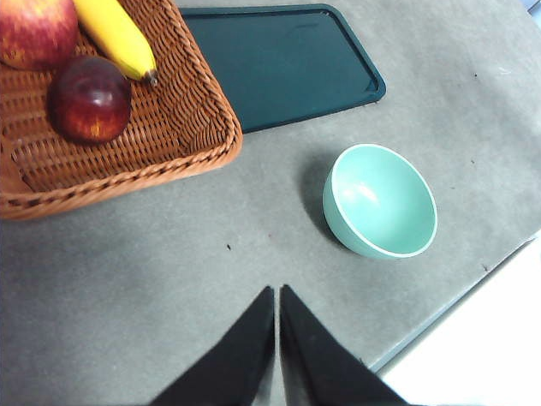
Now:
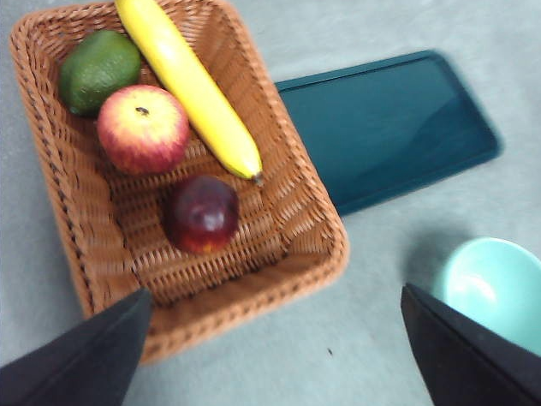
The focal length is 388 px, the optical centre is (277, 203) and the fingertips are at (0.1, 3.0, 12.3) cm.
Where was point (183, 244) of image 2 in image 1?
[68, 122]
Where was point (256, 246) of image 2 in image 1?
[152, 147]
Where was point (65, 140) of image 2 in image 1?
out of view
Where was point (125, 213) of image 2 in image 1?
[6, 104]
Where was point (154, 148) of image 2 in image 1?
[37, 23]
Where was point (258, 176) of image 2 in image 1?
[151, 74]
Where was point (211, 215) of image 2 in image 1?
[99, 90]
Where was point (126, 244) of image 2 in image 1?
[5, 133]
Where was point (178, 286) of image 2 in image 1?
[65, 177]
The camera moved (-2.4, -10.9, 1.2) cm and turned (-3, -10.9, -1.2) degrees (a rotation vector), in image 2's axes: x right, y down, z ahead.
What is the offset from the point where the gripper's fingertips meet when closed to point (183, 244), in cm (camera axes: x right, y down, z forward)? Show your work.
Match in image 1: (68, 122)
Lens distortion: small
Corrected for the turn = (68, 122) rotated by (3, 10.9, 1.2) degrees = (155, 104)
Shift in y = 104 − 244 = -140 px
Pixels from centre = 104 − 203 = -99 px
Depth = (focal length × move down − pixels from centre × move ahead) ÷ shift = (388 × (-10.9) − (-99) × 1.2) ÷ (-140) = (-4229.2 − (-118.8)) ÷ (-140) = -4110.4 ÷ (-140) = 29.4 cm
Right of the camera = (x − centre x) × depth ÷ focal length = (183 − 277) × 29.4 ÷ 388 = -7.1 cm
Down from the camera = (y − centre y) × depth ÷ focal length = (244 − 203) × 29.4 ÷ 388 = 3.1 cm
From the fingertips = (right, down, depth) − fingertips = (-7.1, 3.1, 29.4) − (0.1, 3.0, 12.3) = (-7.2, 0.1, 17.1) cm
Would the fingertips close on that exact spot? no
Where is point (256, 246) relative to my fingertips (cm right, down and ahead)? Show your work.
Match in image 1: (152, 147)
Lens distortion: small
Corrected for the turn = (152, 147) rotated by (3, 10.9, 1.2) degrees = (230, 127)
Shift in y = 127 − 246 = -119 px
Pixels from centre = 127 − 203 = -76 px
Depth = (focal length × move down − pixels from centre × move ahead) ÷ shift = (388 × (-10.9) − (-76) × 1.2) ÷ (-119) = (-4229.2 − (-91.2)) ÷ (-119) = -4138 ÷ (-119) = 34.8 cm
Right of the camera = (x − centre x) × depth ÷ focal length = (256 − 277) × 34.8 ÷ 388 = -1.9 cm
Down from the camera = (y − centre y) × depth ÷ focal length = (246 − 203) × 34.8 ÷ 388 = 3.9 cm
From the fingertips = (right, down, depth) − fingertips = (-1.9, 3.9, 34.8) − (0.1, 3.0, 12.3) = (-2.0, 0.9, 22.5) cm
Would the fingertips close on that exact spot? no
